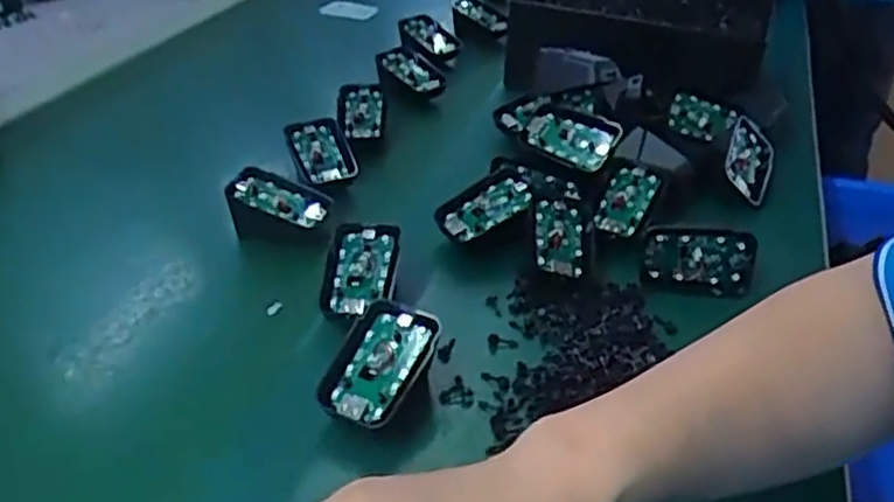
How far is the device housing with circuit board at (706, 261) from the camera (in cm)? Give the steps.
Edge pixels: (642, 252), (755, 265)
Real size ≈ 7.2 cm
Apparent size = √((755 - 642)² + (265 - 252)²) = 114 px
Focal length ≈ 780 px
Depth = focal length · real size / apparent size = 780 · 7.2 / 114 = 49.3 cm
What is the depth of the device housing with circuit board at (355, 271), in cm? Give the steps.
Edge pixels: (357, 223), (357, 317)
Real size ≈ 5.7 cm
Apparent size = 317 - 223 = 94 px
Depth = focal length · real size / apparent size = 780 · 5.7 / 94 = 47.3 cm
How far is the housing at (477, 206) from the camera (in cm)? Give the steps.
Edge pixels: (441, 231), (527, 181)
Real size ≈ 6.8 cm
Apparent size = √((527 - 441)² + (231 - 181)²) = 99 px
Depth = focal length · real size / apparent size = 780 · 6.8 / 99 = 53.6 cm
